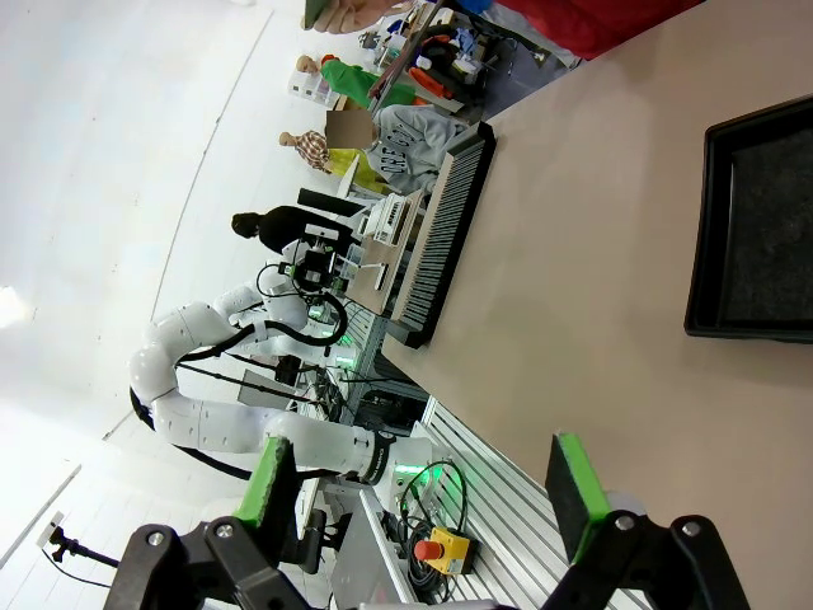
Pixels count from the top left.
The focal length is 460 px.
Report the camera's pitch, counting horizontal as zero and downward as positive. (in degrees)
17
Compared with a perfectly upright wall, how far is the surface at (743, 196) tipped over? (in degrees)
87
